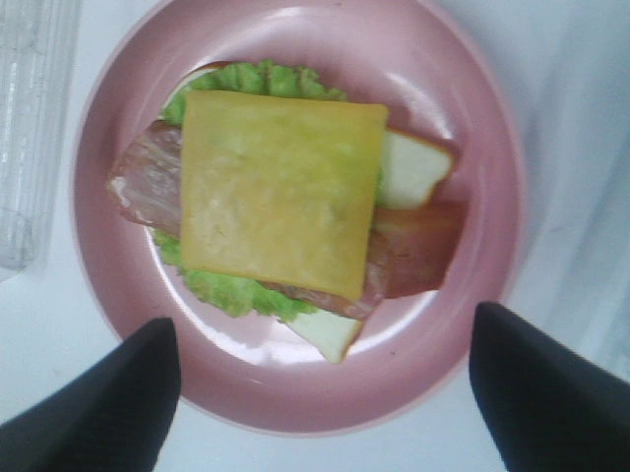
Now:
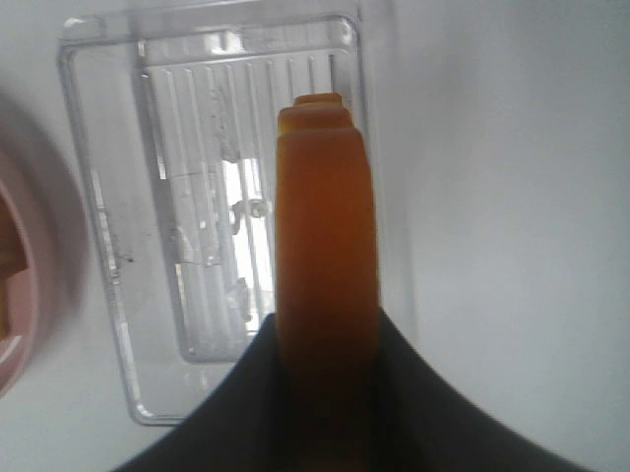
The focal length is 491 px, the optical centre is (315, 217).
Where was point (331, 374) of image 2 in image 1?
moved
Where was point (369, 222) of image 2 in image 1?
moved
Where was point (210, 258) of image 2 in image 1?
out of view
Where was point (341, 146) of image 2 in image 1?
moved
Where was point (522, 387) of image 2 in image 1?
out of view
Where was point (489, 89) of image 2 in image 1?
out of view
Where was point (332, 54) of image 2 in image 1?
out of view
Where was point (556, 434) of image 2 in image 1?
out of view
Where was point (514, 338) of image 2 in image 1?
out of view
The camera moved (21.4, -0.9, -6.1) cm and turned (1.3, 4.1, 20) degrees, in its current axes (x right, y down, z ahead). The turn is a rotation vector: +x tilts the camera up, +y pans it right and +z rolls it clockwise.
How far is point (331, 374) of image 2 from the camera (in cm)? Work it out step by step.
Match in image 1: it moved, so can't triangulate
Depth by eye ≈ 9.3 cm
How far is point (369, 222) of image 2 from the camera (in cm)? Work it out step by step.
Match in image 1: it moved, so can't triangulate
Depth by eye ≈ 9.5 cm
